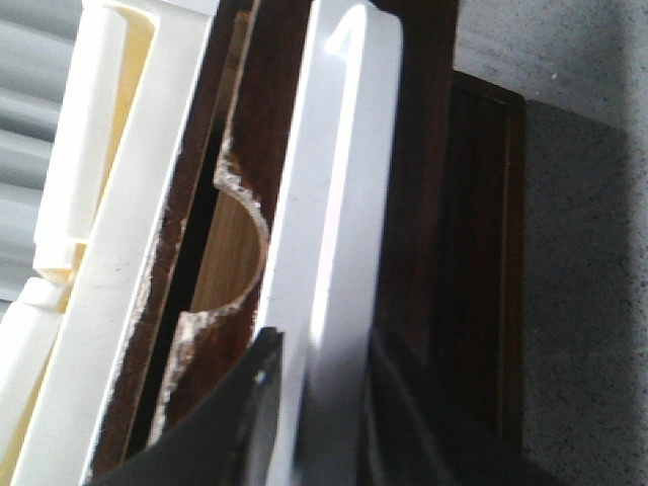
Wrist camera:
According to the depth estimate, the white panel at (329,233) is 12.9cm from the camera.
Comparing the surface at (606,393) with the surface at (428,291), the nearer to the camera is the surface at (428,291).
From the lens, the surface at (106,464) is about 21.0cm away.
